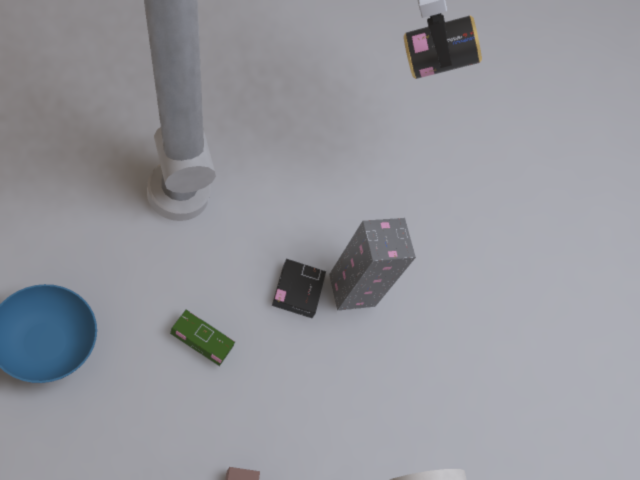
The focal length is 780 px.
front-most of point [583, 290], the bowl seen at [45, 333]: bowl seen at [45, 333]
closest between point [452, 67] and point [435, 85]: point [452, 67]
distance from the box seen at [299, 288] to the bowl seen at [45, 333] (m): 0.42
est. distance point [155, 209] to point [435, 85] (m): 0.68
depth reading for the box seen at [299, 288] (m): 1.35
closest to lens, point [161, 106] or point [155, 209]: point [161, 106]
3D distance between point [337, 402] and point [70, 290] (m): 0.47
depth of point [70, 290] (m): 1.22
